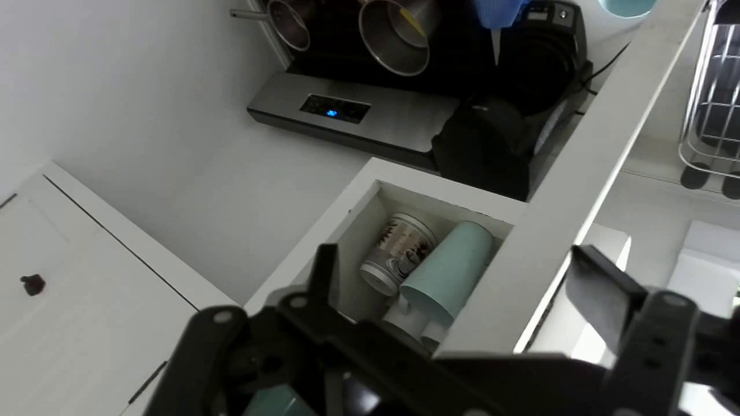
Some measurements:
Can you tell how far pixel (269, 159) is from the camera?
53.4 in
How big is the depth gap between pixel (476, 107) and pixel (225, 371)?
25.5 in
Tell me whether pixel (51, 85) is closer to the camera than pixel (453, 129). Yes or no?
no
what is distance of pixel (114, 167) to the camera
49.8 in
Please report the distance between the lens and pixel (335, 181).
46.5 in
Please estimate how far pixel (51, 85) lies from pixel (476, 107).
42.4 in
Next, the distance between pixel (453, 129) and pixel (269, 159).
29.2 in
